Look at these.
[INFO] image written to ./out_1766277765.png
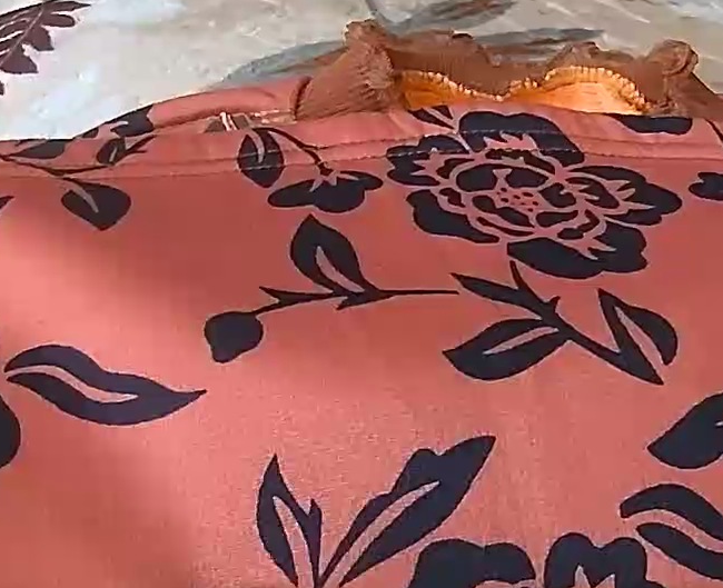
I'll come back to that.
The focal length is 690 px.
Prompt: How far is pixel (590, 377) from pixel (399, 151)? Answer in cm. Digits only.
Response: 9.1

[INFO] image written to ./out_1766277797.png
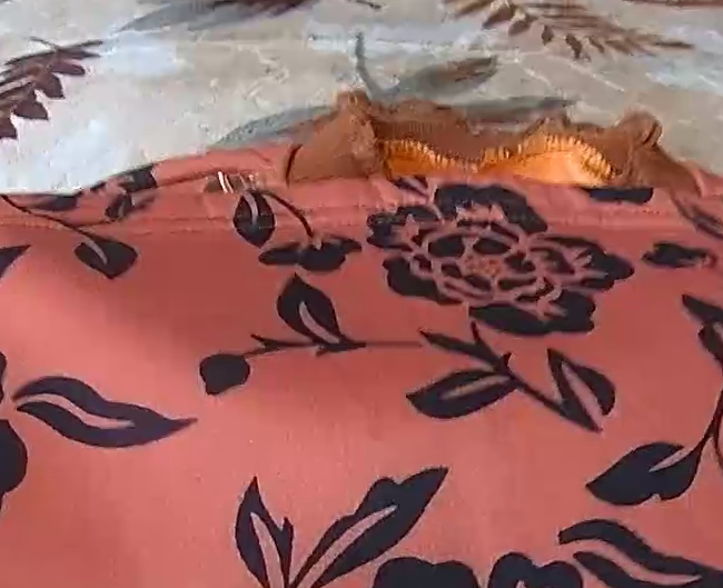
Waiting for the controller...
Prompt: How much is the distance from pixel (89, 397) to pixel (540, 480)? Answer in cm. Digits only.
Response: 10.4

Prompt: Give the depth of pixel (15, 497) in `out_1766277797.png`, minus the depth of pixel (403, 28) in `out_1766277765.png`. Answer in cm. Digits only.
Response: -15.1

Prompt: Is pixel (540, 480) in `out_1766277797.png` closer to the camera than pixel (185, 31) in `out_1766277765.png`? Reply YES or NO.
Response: YES

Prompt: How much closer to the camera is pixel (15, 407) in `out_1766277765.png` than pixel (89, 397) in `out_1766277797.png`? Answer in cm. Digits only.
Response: 2.3

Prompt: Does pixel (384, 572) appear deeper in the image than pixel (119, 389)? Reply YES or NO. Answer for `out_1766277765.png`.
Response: NO

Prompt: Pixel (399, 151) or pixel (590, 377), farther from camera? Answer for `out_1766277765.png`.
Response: pixel (399, 151)

